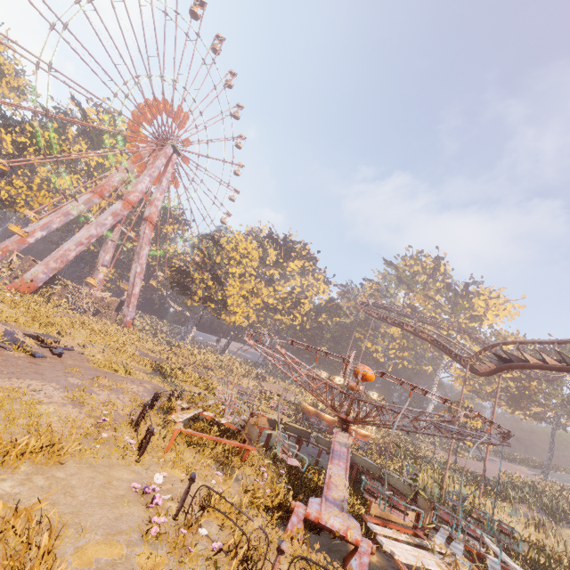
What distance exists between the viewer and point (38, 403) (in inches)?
285

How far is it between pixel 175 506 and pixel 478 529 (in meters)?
6.42

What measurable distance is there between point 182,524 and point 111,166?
7598 centimetres

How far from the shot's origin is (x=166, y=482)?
20.4 ft

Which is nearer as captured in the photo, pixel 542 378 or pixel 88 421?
pixel 88 421

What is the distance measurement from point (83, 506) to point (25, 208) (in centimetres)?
4605

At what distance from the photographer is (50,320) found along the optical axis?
19734 mm

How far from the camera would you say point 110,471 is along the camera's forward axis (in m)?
5.74

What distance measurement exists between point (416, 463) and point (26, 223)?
77.9 meters

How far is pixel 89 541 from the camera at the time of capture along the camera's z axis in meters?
3.94

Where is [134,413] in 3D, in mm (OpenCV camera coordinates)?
(-4809, 4124, 9133)

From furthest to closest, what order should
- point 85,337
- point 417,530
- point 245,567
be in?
point 85,337, point 417,530, point 245,567

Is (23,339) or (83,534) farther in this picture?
(23,339)

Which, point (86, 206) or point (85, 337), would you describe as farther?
point (86, 206)

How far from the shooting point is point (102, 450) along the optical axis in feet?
21.0

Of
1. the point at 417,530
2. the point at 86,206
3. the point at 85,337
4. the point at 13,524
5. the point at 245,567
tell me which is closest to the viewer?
the point at 13,524

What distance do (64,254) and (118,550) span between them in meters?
35.2

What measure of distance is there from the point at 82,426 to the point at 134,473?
214cm

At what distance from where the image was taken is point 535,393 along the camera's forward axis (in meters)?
40.1

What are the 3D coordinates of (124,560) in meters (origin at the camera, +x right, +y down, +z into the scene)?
(-2.17, 3.72, 3.85)

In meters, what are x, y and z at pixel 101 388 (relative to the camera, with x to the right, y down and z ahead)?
(-6.75, 3.83, 10.51)

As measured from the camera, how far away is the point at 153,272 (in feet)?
219

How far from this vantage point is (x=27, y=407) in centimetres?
703
